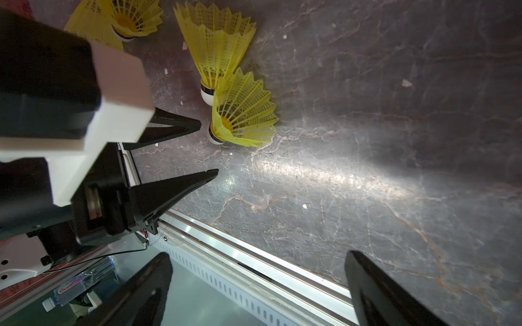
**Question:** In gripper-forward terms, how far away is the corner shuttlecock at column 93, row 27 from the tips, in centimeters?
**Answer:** 21.8 cm

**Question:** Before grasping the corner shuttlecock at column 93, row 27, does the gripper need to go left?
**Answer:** yes

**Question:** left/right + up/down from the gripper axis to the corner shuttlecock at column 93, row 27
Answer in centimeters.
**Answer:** 21.5 cm to the left, 12.5 cm up

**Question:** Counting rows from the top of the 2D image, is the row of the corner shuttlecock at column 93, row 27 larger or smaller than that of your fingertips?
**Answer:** smaller

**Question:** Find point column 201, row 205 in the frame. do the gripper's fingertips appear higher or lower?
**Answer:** lower

